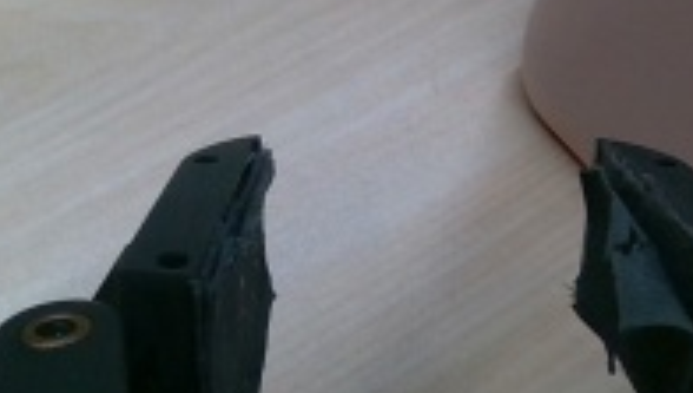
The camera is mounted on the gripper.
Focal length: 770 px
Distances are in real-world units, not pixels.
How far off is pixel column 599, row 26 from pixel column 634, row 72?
~0.4 inches.
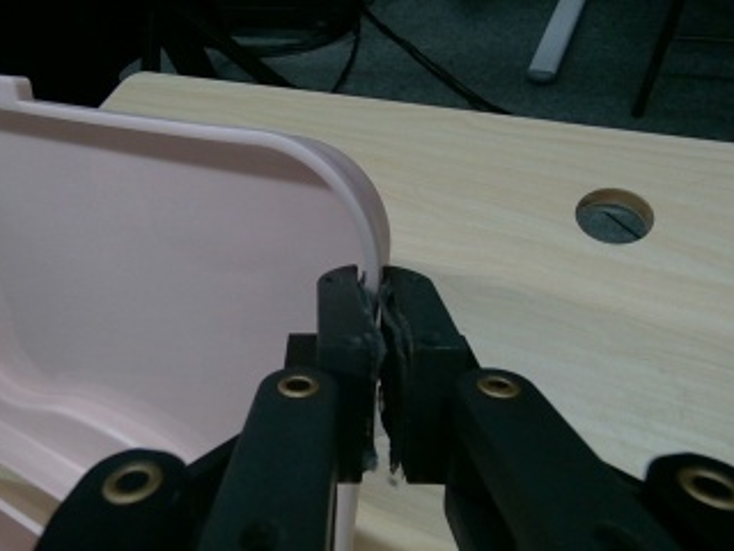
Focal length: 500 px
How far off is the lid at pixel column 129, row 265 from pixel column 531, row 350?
~9.8 inches.
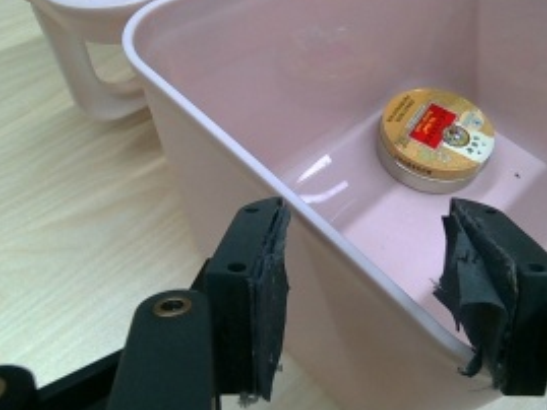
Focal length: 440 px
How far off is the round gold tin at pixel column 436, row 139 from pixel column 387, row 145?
~1.2 inches.
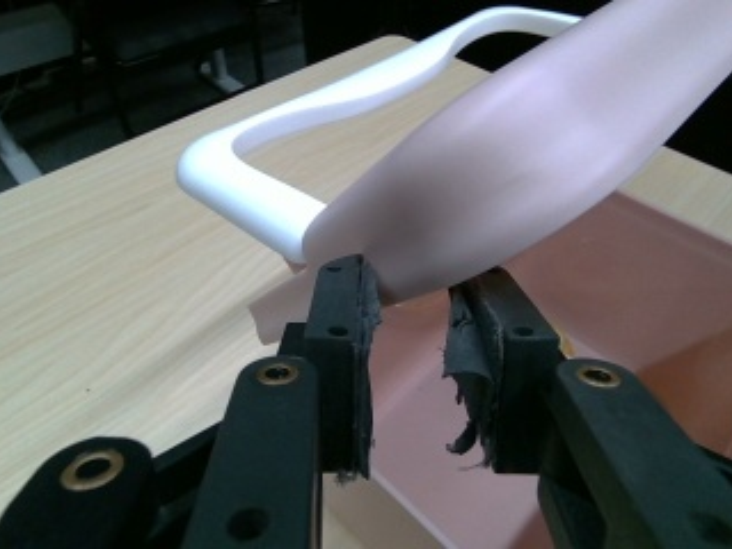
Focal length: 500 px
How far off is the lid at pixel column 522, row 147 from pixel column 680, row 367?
~11.3 inches.
